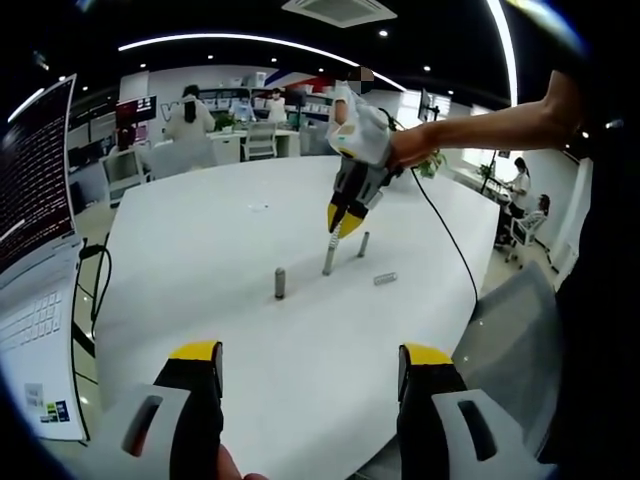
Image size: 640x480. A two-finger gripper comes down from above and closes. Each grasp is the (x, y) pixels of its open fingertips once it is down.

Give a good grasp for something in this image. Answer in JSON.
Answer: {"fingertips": [[262, 288], [296, 282]]}

